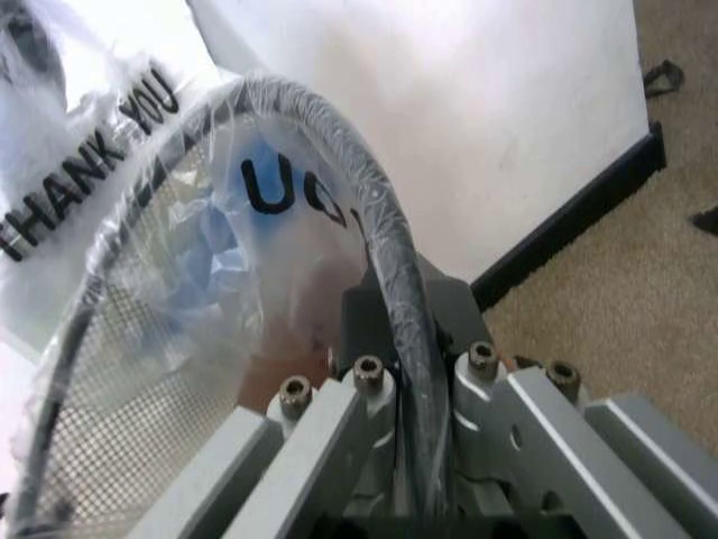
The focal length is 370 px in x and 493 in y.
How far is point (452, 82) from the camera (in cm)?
40.8
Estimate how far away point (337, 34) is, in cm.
36.7
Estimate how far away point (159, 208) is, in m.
0.18
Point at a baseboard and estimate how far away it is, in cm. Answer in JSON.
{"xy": [634, 167], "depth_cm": 49.6}
